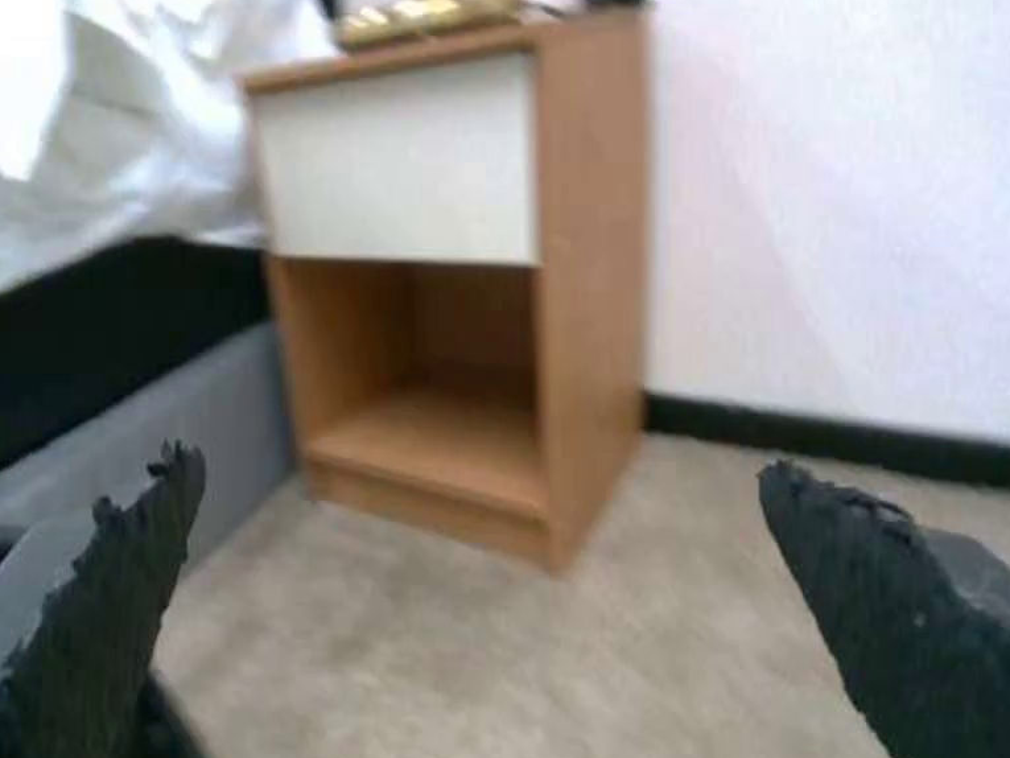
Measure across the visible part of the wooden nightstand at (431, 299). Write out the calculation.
Actual span ≈ 49.8 cm
Edge pixels: (272, 308), (645, 288)
Span in the image = sqrt((645 - 272)^2 + (308 - 288)^2) = 374 px
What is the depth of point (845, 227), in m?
0.75
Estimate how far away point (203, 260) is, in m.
0.86
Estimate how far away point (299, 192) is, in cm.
76.9
